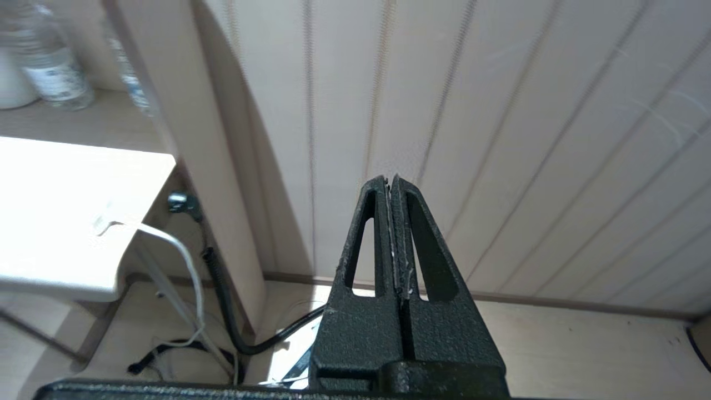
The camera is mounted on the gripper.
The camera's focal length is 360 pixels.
Would you say the point at (330, 73) is behind the point at (105, 221), depth-wise, from the camera's view? Yes or no? yes
Would you say the point at (350, 193) is behind the point at (630, 170), depth-wise, from the camera's view? Yes or no? yes
depth of the point at (379, 75) 60.4 centimetres
How far does the camera sit from the point at (85, 94)? 59.7 centimetres
How far is the point at (628, 175) from where the picture was taken? 68.3 centimetres
Distance from the point at (628, 175) to the point at (630, 170)? 1.4 centimetres
For the log: distance between the point at (379, 75) and the point at (330, 73)? 8.5 centimetres
